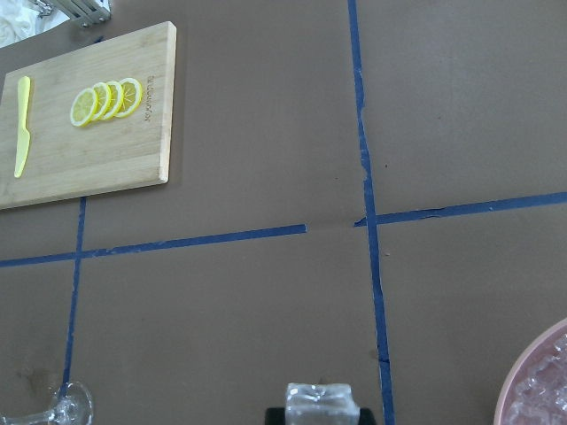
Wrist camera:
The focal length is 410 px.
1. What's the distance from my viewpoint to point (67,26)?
68.2 cm.
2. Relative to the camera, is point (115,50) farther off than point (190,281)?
Yes.
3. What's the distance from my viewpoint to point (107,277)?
53.1 cm.
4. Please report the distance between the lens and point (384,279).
41.1 cm.
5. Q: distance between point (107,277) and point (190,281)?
12.5 cm.
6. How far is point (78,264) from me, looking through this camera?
55.4 cm.
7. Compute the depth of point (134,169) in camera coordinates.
53.9 cm.
